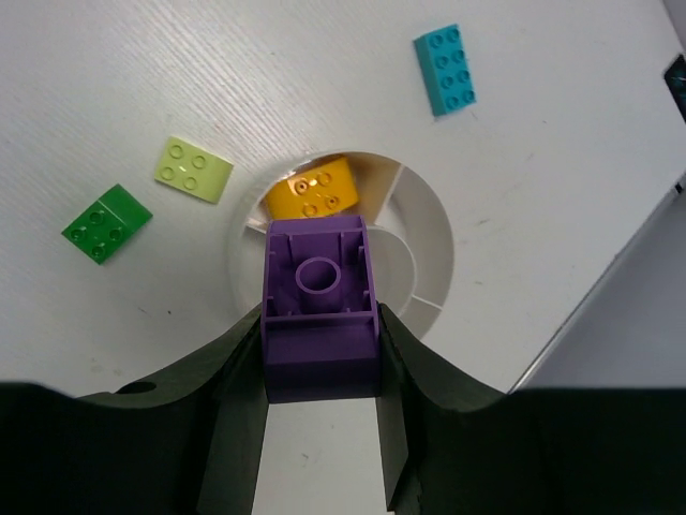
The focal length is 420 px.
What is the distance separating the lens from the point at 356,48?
33.0 cm

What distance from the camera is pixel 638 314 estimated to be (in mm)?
470

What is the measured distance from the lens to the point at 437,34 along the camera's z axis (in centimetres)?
32.5

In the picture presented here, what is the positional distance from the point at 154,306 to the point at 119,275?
0.034 m

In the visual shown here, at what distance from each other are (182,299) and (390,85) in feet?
0.791

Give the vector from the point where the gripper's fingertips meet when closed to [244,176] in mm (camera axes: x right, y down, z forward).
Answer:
(-70, -84, 174)

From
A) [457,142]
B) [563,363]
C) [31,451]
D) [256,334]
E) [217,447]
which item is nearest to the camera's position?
[31,451]

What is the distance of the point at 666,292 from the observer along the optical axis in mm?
465

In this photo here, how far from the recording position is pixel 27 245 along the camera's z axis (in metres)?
0.286

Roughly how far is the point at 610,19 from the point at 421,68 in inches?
8.32

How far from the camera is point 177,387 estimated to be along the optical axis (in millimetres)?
74

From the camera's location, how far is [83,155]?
286mm

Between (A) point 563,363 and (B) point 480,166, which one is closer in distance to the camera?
(B) point 480,166

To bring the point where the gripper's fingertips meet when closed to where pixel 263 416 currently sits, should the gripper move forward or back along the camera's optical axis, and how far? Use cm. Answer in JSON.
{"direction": "back", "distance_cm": 2.9}

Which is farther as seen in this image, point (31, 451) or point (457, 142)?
point (457, 142)

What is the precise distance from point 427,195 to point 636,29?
328 millimetres

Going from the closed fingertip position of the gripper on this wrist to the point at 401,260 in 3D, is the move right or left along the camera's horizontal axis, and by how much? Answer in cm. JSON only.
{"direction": "right", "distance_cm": 4.1}

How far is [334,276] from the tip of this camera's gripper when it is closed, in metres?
0.025

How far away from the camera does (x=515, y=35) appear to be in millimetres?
371

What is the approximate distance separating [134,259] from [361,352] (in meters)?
0.256

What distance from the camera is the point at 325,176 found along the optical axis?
27.4cm

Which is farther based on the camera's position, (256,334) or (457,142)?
(457,142)

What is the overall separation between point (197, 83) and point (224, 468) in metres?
0.288

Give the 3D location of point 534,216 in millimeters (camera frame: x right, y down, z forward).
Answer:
(192, -48, 421)

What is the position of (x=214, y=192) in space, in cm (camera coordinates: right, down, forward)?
(-9.4, -5.2, 30.6)

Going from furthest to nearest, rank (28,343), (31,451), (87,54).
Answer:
1. (28,343)
2. (87,54)
3. (31,451)

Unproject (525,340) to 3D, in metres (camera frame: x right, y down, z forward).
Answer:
(0.197, 0.083, 0.452)
